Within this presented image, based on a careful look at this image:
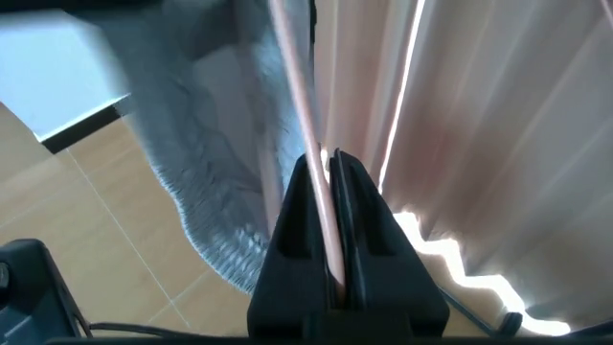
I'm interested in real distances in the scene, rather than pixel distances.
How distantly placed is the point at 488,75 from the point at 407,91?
0.184 metres

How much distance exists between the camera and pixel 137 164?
1.515 metres

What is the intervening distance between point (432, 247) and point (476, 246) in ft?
0.477

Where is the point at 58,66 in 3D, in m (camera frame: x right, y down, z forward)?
(-1.169, -0.509, 1.454)

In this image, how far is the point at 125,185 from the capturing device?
4.751 feet

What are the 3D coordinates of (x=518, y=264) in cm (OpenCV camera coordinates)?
(64.9, 27.7, 93.5)

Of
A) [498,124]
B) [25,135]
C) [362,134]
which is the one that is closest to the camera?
[498,124]

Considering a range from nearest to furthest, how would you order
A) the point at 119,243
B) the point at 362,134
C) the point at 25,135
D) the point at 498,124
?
the point at 498,124 → the point at 362,134 → the point at 119,243 → the point at 25,135

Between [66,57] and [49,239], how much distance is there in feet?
2.769

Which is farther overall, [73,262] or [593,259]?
[73,262]

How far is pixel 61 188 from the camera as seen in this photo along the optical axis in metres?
1.466

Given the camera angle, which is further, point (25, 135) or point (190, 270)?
point (25, 135)

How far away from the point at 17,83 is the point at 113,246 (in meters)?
0.876

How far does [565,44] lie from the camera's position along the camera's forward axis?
48.6 centimetres

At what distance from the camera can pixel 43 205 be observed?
1.417 meters

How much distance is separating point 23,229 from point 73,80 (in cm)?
73.5

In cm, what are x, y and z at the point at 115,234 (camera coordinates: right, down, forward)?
(-80.3, 25.6, 130.5)

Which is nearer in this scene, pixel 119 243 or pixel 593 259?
pixel 593 259

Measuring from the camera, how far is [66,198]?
1430 mm

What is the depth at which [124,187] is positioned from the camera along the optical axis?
144.1 centimetres

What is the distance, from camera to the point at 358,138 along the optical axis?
1.008m

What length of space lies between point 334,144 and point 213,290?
69.6 cm

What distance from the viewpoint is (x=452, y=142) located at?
0.781 metres
